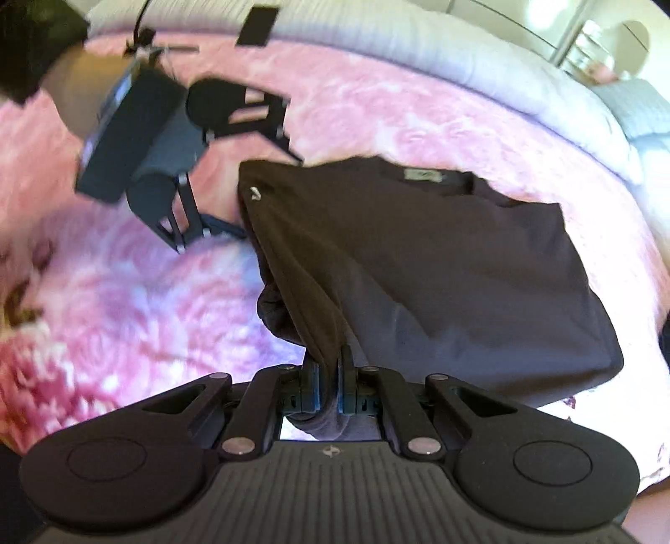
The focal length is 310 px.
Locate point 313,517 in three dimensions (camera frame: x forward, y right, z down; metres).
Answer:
(0.040, -0.002, 0.036)

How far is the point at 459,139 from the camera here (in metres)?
0.499

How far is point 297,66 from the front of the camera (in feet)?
1.679

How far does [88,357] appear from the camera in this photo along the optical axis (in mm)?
231

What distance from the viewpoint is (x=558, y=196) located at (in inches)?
19.88

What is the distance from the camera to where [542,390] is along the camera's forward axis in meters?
0.268

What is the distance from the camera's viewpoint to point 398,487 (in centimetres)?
4.6

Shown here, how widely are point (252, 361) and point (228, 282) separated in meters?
0.077

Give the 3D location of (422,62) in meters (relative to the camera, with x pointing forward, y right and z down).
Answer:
(0.605, 0.231, -0.558)

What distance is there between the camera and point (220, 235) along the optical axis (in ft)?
0.943

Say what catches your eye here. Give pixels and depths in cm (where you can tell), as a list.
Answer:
- bed (138, 310): 25.7 cm
- collar tag (423, 176)
- small white tag (254, 193)
- dark shirt (440, 268): 30.6 cm

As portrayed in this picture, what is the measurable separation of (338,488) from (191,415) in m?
0.040

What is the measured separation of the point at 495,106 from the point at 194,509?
3.008ft

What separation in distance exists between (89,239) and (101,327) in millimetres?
111

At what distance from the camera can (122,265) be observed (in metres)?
0.272

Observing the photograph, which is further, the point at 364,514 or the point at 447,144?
the point at 447,144

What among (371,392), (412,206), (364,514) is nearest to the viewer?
(364,514)

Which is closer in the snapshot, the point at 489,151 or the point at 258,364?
the point at 258,364
